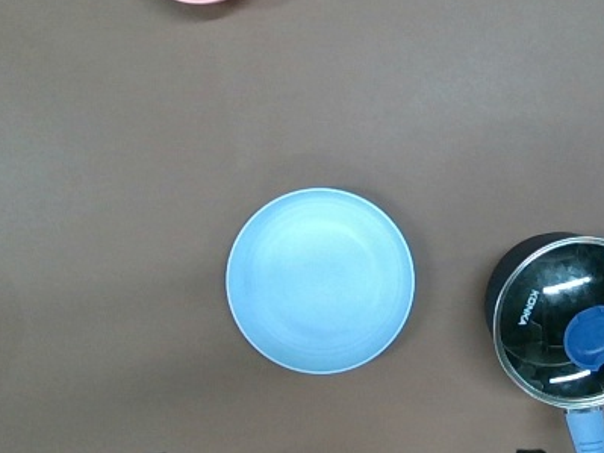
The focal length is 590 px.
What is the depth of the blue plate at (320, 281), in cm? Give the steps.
Actual size ~ 20.4 cm
Edges: (226, 281), (415, 281)
Size in the image = 415 - 226 = 189 px
Distance from the camera = focal length * actual size / size in the image = 590 * 20.4 / 189 = 63.7 cm
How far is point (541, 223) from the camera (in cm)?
64.0
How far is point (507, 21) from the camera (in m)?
0.607
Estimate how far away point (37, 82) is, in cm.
61.8
